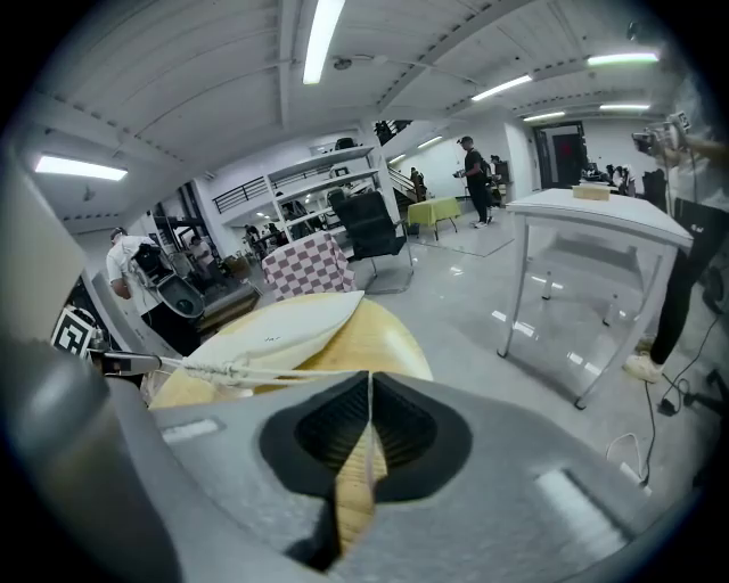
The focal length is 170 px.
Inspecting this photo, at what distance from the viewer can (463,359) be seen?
2.918 ft

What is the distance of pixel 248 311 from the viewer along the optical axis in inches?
102.29

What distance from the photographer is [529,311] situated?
3.228 feet

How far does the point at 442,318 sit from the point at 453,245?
1701 mm

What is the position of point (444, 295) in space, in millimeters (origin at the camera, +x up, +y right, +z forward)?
(-71, 687, 1483)

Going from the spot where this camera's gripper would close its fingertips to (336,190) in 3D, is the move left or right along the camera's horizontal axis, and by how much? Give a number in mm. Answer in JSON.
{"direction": "left", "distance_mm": 529}

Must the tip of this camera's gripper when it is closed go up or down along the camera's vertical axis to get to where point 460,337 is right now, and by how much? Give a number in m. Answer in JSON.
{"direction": "down", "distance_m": 0.276}

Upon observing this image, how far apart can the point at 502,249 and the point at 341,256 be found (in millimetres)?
1996

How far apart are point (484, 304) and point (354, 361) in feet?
4.434

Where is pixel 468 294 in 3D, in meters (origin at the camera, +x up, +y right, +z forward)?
(-0.059, 0.873, 1.384)

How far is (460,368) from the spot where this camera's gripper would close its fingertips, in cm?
98.8

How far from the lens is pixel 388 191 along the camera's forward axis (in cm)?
326.9

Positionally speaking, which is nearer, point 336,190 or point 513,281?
point 513,281

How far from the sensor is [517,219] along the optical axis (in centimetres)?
48.0

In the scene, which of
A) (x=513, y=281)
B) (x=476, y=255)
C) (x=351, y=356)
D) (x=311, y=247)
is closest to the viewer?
(x=351, y=356)

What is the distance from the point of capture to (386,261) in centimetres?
265.6

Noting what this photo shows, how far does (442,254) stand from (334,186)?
2324 mm

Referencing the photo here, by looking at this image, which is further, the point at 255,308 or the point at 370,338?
the point at 255,308

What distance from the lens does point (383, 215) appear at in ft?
4.662

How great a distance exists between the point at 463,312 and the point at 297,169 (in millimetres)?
3117

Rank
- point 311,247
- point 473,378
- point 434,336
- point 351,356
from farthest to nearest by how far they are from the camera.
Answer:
point 311,247
point 434,336
point 473,378
point 351,356

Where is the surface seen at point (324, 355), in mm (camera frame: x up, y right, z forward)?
(-98, -64, 234)

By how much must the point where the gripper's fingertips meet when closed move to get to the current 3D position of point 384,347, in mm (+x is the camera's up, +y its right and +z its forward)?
(-29, 28, 119)

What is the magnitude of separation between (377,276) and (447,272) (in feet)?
2.845

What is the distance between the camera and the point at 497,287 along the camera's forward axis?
132.0cm

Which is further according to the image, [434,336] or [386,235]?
[386,235]

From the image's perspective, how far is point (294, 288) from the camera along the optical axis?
1469 millimetres
